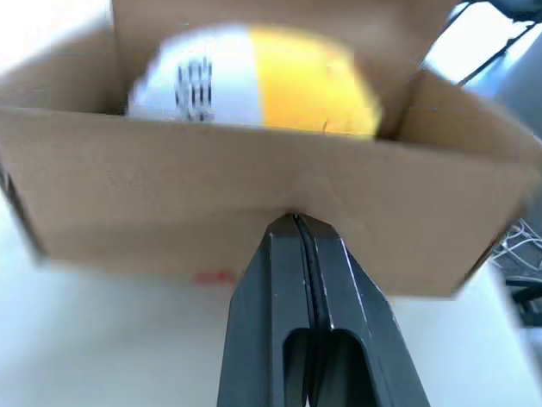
Prompt: What depth would a depth sensor at the camera report for point (203, 119)?
Response: About 120 millimetres.

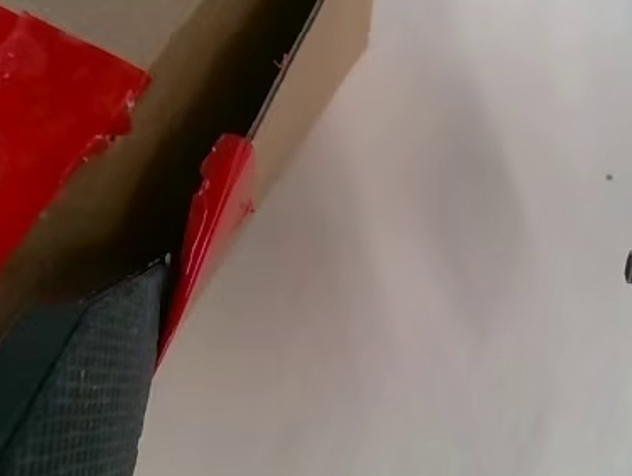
Prompt: What depth would a depth sensor at the camera report for point (420, 329)?
Response: About 143 millimetres.

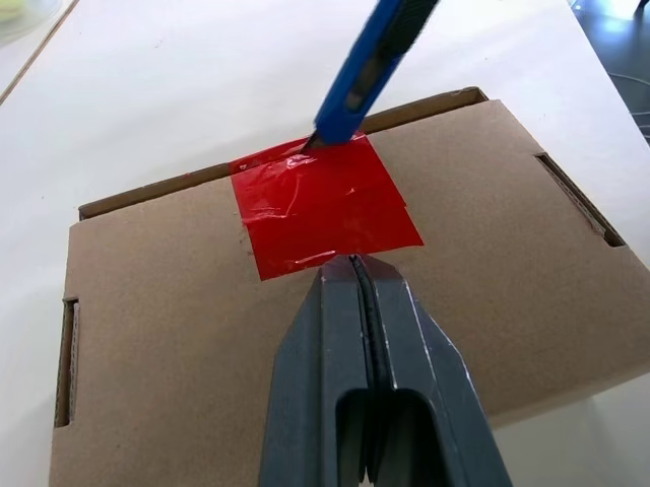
Prompt: What depth would a depth sensor at the camera report for point (525, 187)?
Response: About 117 millimetres.

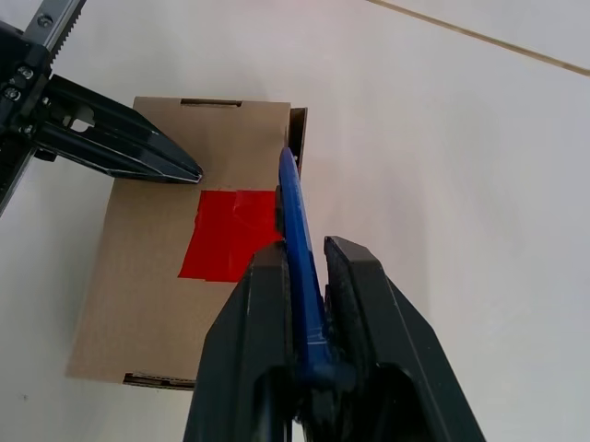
Prompt: What depth would a depth sensor at the camera report for point (318, 311)?
Response: About 71 millimetres.

